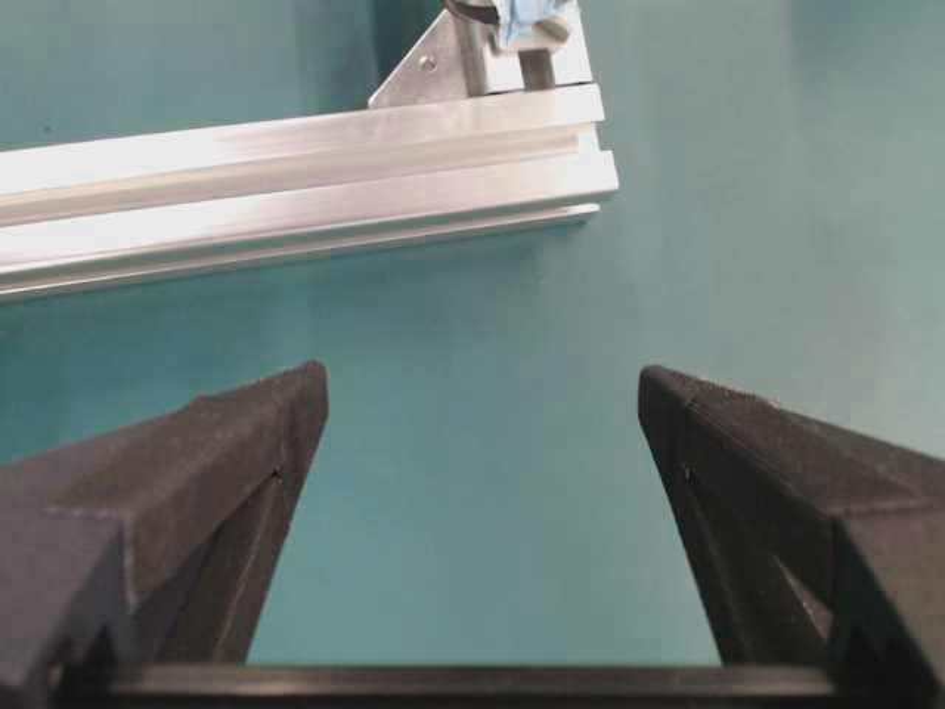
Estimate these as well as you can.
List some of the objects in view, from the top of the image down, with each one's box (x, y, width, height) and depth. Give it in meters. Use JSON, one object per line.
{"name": "metal bracket", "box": [369, 3, 223, 105], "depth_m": 0.248}
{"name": "silver aluminum rail", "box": [0, 84, 619, 216], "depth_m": 0.228}

